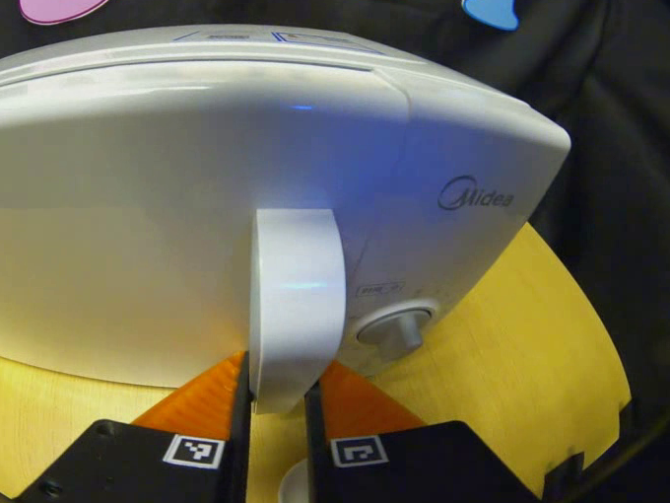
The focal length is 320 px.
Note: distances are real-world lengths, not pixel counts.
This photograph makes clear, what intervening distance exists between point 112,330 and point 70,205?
8.1 cm

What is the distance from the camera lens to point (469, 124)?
0.067 m

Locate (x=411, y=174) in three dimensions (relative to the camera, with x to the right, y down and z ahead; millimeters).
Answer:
(20, -21, 75)

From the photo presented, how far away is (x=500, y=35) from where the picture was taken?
410mm

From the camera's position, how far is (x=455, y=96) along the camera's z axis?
6.7cm

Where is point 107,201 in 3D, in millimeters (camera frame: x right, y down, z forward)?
(-55, -13, 62)

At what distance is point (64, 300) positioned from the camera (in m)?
0.089

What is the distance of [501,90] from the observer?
50.3 cm

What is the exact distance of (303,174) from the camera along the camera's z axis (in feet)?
0.223

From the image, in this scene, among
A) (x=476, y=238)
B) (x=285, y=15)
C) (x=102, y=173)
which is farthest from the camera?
(x=285, y=15)

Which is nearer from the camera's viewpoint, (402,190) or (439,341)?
(402,190)

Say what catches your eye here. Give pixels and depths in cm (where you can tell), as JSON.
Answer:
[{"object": "plate", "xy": [292, 502]}, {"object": "dial", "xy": [395, 326], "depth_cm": 13.7}, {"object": "white microwave", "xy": [122, 186], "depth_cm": 5.9}, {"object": "vertical door handle", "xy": [295, 285], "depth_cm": 6.6}]

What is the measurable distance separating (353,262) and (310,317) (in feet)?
0.115

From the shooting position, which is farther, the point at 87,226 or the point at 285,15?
the point at 285,15

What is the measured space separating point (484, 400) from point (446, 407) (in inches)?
1.81

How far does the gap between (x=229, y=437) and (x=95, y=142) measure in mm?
97

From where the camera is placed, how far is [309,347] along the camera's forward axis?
7.0 centimetres

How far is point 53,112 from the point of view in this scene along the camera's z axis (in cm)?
4.0
